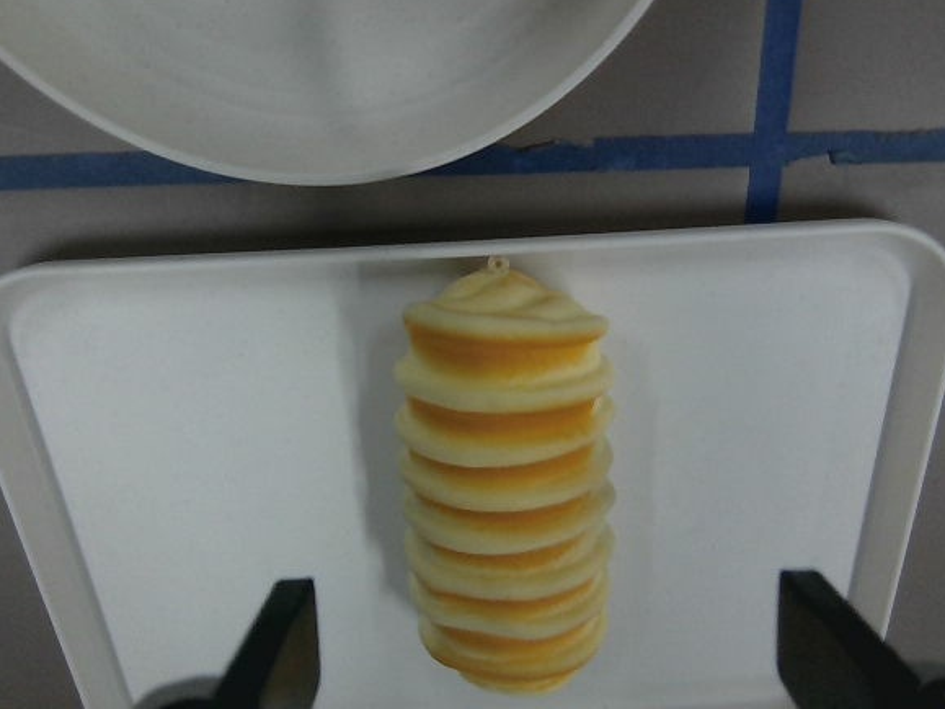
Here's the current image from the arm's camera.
**Question:** does the gripper need to shift left to line up with the plate near 289,54
**Answer:** Yes

**Question:** Along the direction of approach, how far does the plate near 289,54 lie ahead of the tips, in mm? Reply in plain English.
**Answer:** To be level with the plate near 289,54, the gripper must still advance 56 mm.

**Question:** How big a vertical shift, in the gripper's frame, aims the gripper at the plate near 289,54, in mm? Reply in plain English.
**Answer:** Viewed through the wrist-mounted camera, the plate near 289,54 is displaced vertically from the gripper's boresight by 122 mm up.

